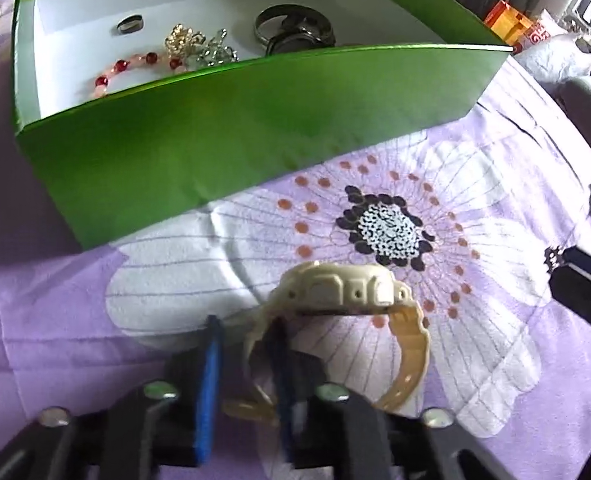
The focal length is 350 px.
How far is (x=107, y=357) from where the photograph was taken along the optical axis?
0.109m

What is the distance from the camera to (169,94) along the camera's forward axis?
3.29 inches

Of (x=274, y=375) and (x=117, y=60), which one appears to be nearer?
(x=274, y=375)

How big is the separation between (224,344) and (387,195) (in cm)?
11.2

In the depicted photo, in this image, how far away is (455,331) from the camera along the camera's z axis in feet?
0.505

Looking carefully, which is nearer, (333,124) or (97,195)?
(97,195)

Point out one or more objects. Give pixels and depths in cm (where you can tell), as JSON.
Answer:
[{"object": "cream watch", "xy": [348, 290], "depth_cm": 10.0}, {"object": "green box", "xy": [244, 124], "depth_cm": 11.4}, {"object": "dark ring", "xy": [131, 24]}, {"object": "red bead bracelet", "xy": [126, 71]}]

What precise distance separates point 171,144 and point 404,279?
0.118 m

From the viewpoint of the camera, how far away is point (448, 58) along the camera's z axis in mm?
146

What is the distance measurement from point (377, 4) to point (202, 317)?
29.4cm

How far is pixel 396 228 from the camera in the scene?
17.1 centimetres

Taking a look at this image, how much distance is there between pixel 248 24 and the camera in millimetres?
228

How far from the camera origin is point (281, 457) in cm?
11.0

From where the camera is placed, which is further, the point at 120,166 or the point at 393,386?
the point at 393,386

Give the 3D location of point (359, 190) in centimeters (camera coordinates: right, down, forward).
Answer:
(3.3, -2.5, 17.6)

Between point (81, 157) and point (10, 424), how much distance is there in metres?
0.106

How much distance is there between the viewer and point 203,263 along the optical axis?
137mm

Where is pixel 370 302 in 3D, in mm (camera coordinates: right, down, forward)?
(23, 19, 103)
